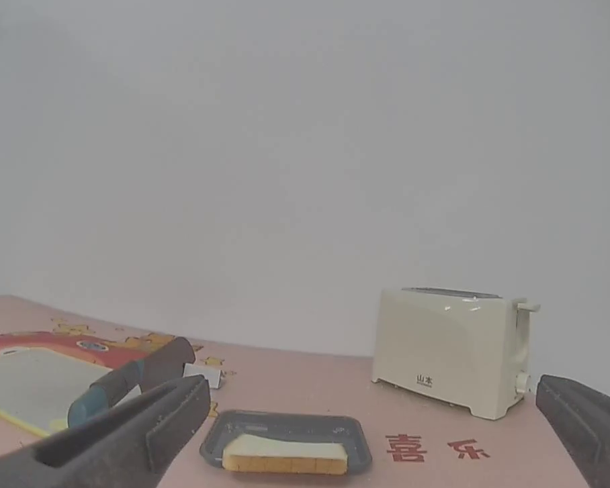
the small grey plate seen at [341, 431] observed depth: 37.4 cm
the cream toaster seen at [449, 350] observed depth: 44.7 cm
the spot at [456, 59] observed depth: 71.2 cm
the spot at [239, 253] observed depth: 74.7 cm
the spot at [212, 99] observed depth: 77.0 cm
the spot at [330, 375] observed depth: 58.0 cm
